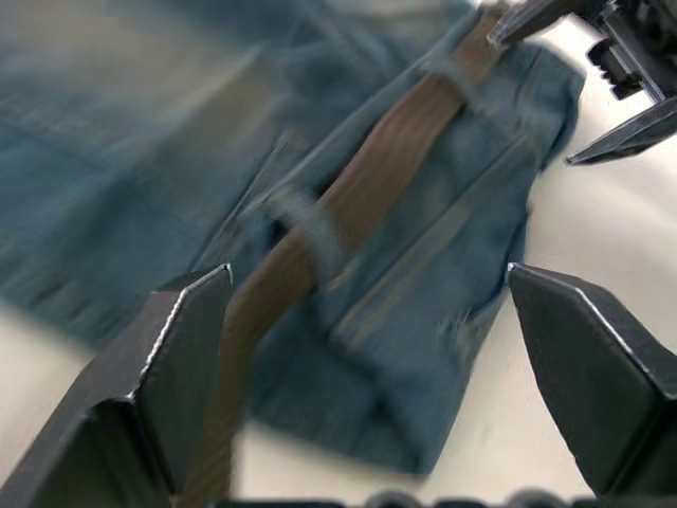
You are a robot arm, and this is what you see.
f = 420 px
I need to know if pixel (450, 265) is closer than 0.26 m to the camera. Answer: yes
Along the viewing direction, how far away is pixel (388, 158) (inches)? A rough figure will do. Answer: 8 in
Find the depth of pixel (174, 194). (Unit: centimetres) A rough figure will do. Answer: 18 cm
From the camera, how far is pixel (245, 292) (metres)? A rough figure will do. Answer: 0.15 m
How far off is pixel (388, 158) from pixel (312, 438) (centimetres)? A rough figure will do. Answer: 13 cm
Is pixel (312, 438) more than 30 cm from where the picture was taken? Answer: no
